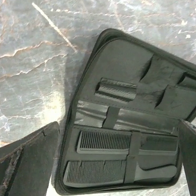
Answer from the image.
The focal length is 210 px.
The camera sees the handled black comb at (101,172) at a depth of 28 cm.
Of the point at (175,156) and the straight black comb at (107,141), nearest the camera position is the straight black comb at (107,141).
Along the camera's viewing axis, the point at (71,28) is 26 cm out.
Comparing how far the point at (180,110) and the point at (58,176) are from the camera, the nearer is the point at (58,176).
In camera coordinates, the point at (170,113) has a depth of 33 cm.
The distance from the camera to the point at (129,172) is 30 cm.
